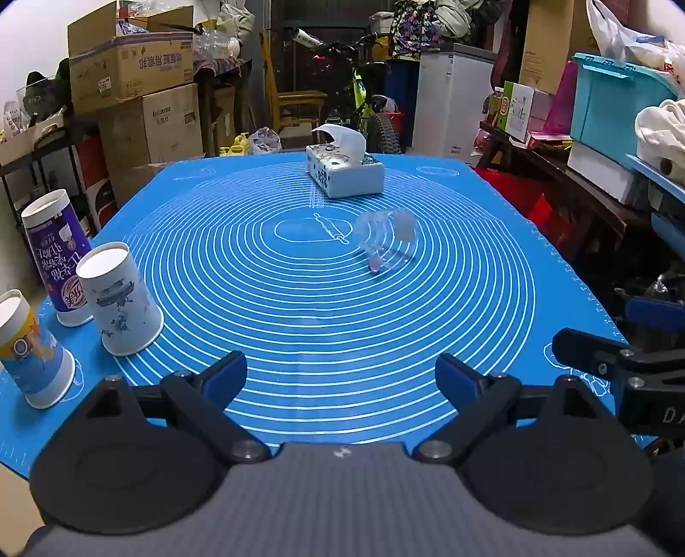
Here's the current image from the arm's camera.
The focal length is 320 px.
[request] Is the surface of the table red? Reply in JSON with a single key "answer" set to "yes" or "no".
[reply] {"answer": "no"}
[request] From the camera's viewpoint, is pixel column 424, row 424 closer in than the blue mat at column 300, row 309? Write 1 for yes and 0 for no.
[reply] 1
[request] farther from camera: pixel column 189, row 366 or the white tissue box at column 345, row 172?
[reply] white tissue box at column 345, row 172
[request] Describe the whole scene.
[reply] A black gripper faces a table covered in blue with white curved lines, holding a tissue box, a see-through object and some paper cups at the left edge. The room around it is cluttered with cardboard boxes, bags, a bicycle and a wooden chair.
[request] How far does pixel column 540, row 307 sit from the blue mat at column 300, row 309? Measure in centimeters.
[reply] 24.0
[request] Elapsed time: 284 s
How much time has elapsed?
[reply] 284 seconds
[request] Pick the nearer of pixel column 397, row 537 and pixel column 213, row 31.
[reply] pixel column 397, row 537
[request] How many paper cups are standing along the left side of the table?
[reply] There are three paper cups on the left side.
